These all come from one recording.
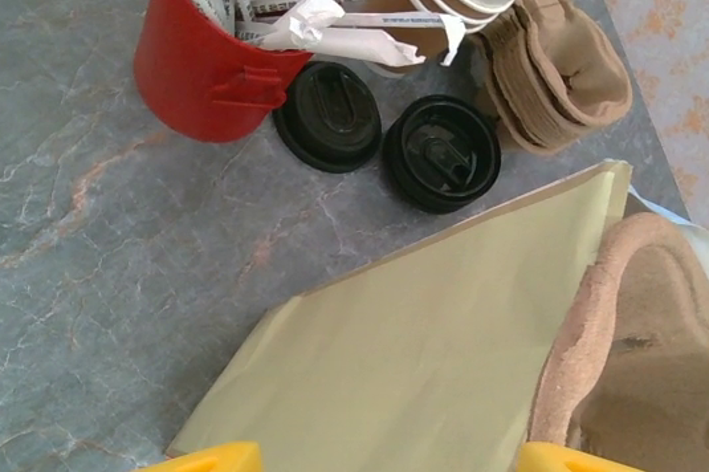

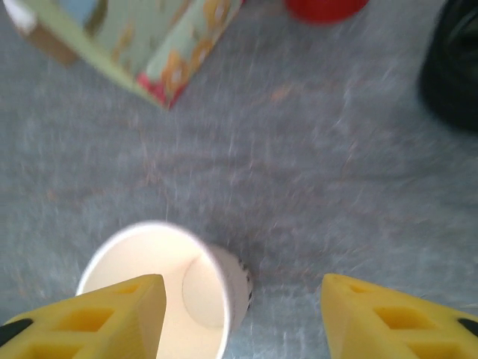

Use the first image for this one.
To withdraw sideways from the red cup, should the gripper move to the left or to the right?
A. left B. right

B

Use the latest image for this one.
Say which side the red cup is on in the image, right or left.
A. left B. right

B

